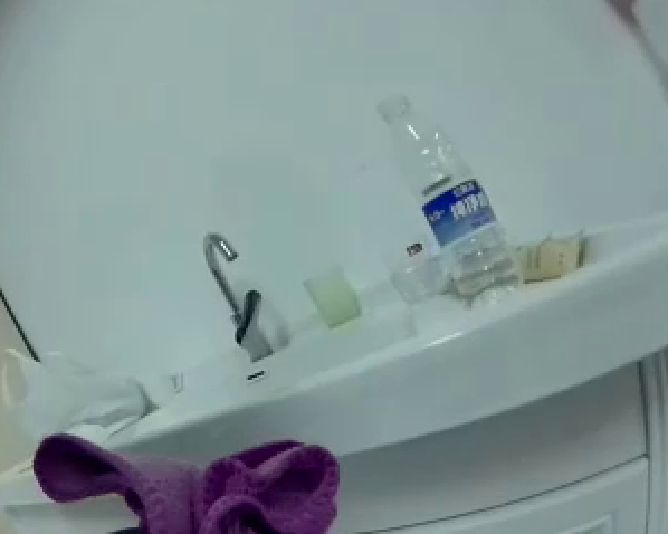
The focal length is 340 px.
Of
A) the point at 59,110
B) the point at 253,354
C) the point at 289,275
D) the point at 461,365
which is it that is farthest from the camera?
the point at 59,110

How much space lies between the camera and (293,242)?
720 millimetres

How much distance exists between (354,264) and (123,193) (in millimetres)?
619

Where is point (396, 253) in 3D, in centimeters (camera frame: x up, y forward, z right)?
(2.6, 68.1, 11.8)

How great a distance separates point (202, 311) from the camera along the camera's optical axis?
759 mm

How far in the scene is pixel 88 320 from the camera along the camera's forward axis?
0.834 metres

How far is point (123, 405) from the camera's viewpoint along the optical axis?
2.010 feet

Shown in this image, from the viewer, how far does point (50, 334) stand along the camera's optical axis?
0.871m

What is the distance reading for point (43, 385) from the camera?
1.544 ft

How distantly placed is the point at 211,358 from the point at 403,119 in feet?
2.124

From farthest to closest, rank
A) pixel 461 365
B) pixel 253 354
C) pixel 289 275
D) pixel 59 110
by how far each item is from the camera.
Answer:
1. pixel 59 110
2. pixel 289 275
3. pixel 253 354
4. pixel 461 365

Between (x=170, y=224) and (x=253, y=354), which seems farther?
(x=170, y=224)

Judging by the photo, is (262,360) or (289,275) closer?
(262,360)

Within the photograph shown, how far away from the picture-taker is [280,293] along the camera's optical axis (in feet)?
2.375

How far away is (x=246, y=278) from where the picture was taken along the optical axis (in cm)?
73.0

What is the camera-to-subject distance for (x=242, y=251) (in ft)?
2.421

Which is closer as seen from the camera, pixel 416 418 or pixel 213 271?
pixel 416 418

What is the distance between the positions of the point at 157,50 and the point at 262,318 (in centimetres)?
74.5

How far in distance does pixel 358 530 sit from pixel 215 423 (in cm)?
15.2

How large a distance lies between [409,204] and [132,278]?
2.253ft

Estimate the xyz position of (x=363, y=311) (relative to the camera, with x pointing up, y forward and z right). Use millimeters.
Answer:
(-81, 651, 56)

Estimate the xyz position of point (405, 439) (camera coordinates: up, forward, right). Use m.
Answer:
(-0.089, 0.173, 0.043)

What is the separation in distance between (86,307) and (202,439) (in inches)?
35.75
